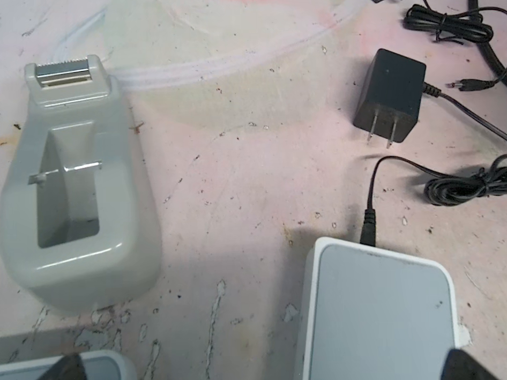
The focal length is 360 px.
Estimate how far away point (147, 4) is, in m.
0.28
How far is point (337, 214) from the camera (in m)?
0.21
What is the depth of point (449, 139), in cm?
25.0
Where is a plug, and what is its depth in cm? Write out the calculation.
Pixel: (394, 84)
Edge pixels: (380, 136), (405, 56)
Size in the image = √((405 − 380)² + (136 − 56)²) = 84 px
True size ≈ 5.4 cm
Distance from the camera = focal length × true size ÷ size in the image = 360 × 5.4 ÷ 84 = 23.1 cm
